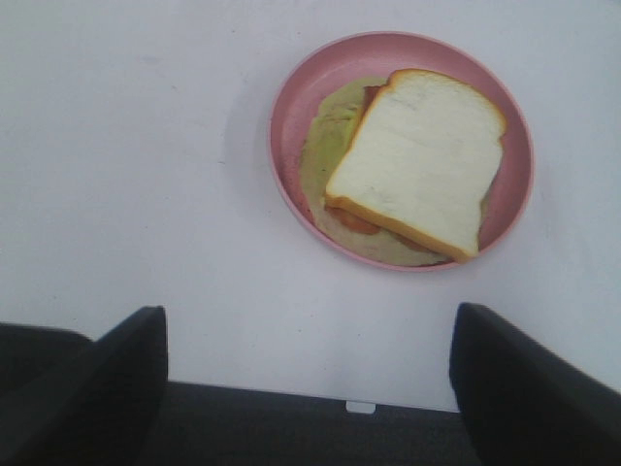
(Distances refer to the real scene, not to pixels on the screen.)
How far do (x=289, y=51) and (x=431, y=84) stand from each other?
0.444ft

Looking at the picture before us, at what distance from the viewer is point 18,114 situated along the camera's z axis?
390 millimetres

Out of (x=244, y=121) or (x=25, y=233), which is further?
(x=244, y=121)

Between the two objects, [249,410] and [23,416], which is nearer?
[23,416]

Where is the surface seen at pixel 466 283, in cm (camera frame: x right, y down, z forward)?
(11.8, 5.3, 37.0)

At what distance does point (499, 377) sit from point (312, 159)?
0.292 m

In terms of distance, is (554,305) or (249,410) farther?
(554,305)

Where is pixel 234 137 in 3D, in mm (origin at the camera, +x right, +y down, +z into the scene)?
(-62, -64, 398)

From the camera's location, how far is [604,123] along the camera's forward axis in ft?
1.436

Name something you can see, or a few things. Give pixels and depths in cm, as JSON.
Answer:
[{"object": "pink plate", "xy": [291, 146], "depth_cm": 39.1}, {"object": "sandwich", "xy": [418, 160], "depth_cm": 34.4}]

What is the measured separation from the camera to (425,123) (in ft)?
1.168

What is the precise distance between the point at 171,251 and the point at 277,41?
0.211 metres

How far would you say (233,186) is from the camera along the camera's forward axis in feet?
1.254

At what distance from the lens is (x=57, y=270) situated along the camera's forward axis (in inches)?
13.70

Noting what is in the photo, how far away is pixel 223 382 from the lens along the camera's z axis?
33.0 cm

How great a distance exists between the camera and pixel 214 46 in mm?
429

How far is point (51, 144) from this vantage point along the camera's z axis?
383 mm

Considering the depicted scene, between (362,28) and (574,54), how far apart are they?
0.203 meters
